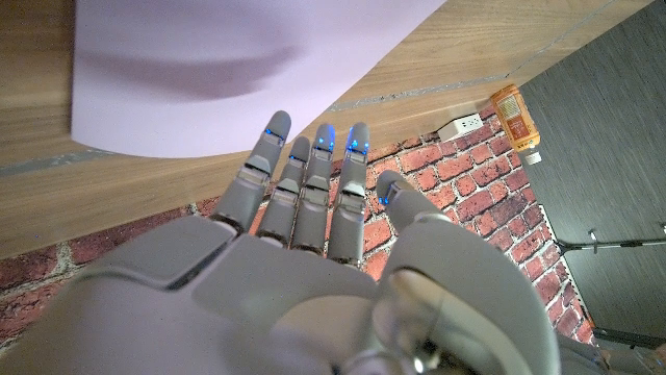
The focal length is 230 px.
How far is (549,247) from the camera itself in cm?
85.4

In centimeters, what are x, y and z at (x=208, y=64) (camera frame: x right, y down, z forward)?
(-9.6, -9.1, 17.2)

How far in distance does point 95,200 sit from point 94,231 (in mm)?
141

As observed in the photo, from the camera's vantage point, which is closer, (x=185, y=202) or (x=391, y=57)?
(x=391, y=57)

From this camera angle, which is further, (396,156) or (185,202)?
(396,156)

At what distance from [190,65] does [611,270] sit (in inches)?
84.83

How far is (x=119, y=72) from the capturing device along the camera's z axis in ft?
0.500

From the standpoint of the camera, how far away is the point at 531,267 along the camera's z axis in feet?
2.586

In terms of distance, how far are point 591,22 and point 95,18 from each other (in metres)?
0.711

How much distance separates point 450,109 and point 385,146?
185mm

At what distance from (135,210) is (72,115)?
0.877 feet

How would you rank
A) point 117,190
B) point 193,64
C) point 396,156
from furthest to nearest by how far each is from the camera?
point 396,156 → point 117,190 → point 193,64

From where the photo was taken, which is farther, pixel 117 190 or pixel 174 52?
pixel 117 190

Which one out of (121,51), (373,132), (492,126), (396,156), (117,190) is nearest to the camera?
(121,51)

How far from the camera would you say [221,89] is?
0.659ft

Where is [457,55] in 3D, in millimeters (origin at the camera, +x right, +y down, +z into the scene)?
(176, -189, 339)

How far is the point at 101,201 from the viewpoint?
310mm

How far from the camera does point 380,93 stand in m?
0.350

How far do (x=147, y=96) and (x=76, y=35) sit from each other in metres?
0.053

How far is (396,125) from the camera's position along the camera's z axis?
544 mm

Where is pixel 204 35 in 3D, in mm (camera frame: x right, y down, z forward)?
(-87, -97, 152)

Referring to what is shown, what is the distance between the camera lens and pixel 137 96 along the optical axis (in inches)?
6.85

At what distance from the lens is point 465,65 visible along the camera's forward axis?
0.383 metres
